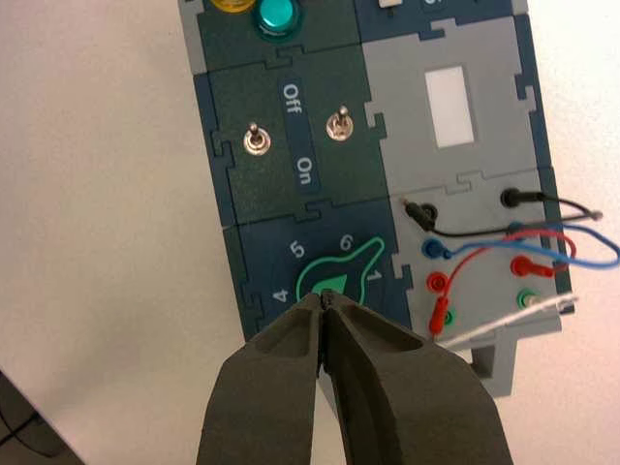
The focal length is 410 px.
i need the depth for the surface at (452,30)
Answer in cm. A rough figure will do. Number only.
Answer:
27
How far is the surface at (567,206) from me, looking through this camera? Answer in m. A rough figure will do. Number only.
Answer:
0.36
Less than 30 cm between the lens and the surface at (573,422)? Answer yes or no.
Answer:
no
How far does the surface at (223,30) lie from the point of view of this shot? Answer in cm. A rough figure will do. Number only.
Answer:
26
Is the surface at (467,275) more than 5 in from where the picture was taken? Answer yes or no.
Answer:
yes
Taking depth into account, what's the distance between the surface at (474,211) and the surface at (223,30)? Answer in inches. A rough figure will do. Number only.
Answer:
8
